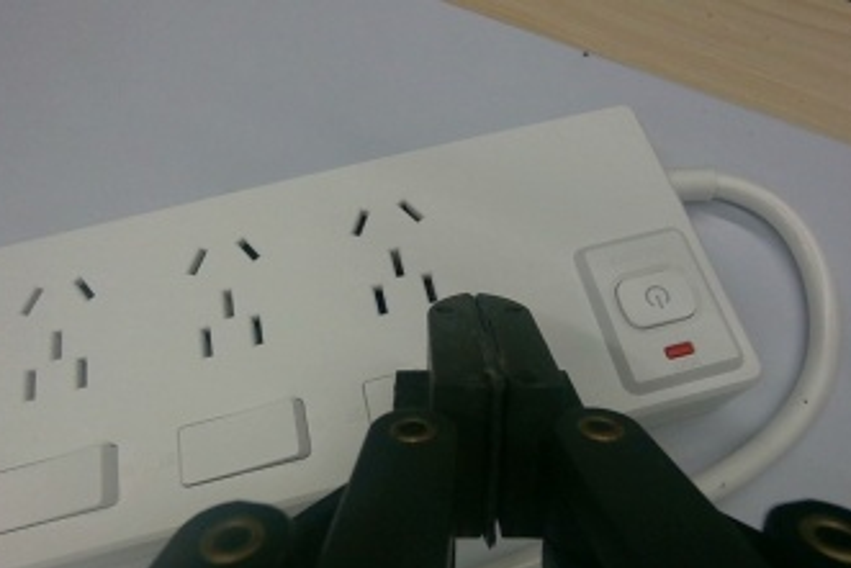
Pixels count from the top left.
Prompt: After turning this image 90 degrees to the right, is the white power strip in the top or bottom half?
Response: Top.

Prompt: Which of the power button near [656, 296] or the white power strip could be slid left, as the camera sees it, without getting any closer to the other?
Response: The white power strip.

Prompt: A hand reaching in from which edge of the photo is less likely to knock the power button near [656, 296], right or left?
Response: Left.

